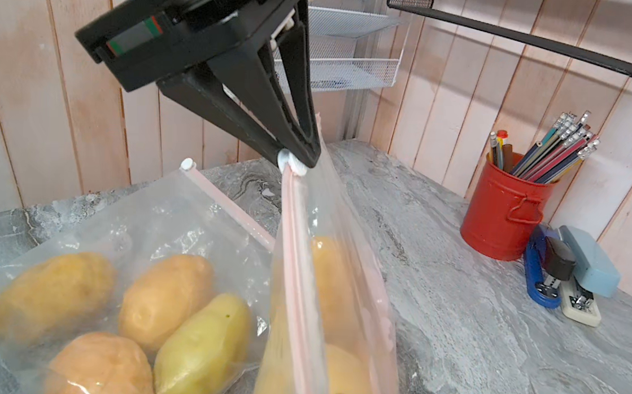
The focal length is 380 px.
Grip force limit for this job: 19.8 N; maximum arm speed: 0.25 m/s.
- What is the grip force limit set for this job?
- The grip force limit is 19.8 N.
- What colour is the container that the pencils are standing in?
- The pencil container is red.
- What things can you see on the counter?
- Plastic bags of fruit, pencils in a container, staplers
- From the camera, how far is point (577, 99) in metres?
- 0.532 m
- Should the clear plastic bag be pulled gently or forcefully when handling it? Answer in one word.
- Gently
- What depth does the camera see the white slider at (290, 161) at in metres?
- 0.185 m
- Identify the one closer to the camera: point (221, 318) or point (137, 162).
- Point (221, 318)
